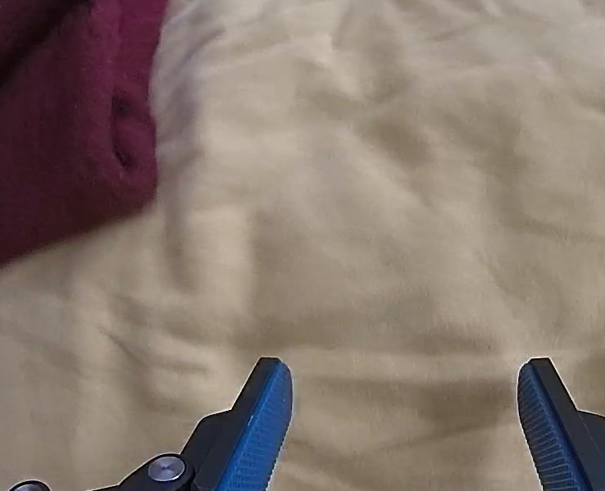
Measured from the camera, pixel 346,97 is 175mm away.
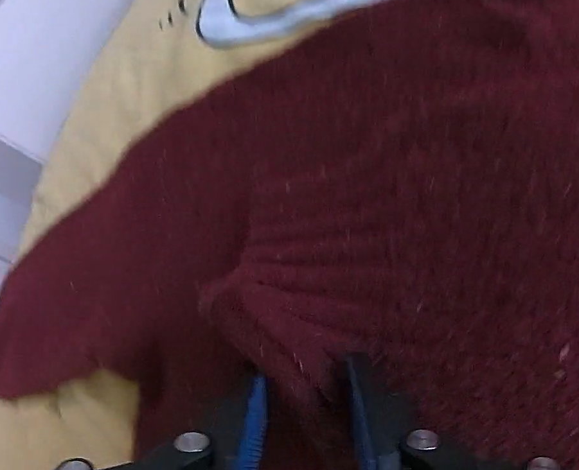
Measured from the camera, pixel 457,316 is 111mm away.
